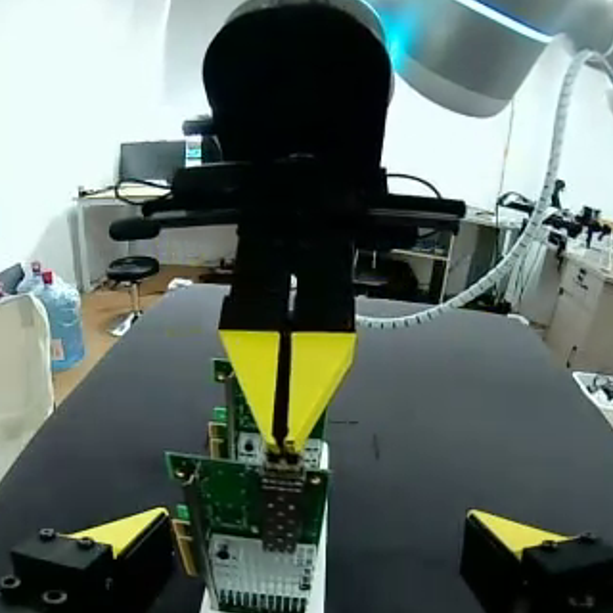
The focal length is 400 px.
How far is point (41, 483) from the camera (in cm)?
28.9
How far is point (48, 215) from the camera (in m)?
2.048
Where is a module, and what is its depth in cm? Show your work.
Location: (248, 522)
Endpoints: (175, 479), (325, 500)
Span in pixels = √((325 - 175)² + (500 - 479)²) = 151 px
Actual span ≈ 5.9 cm
Distance = focal length · actual span / span in pixels = 400 · 5.9 / 151 = 15.6 cm
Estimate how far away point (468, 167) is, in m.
2.580
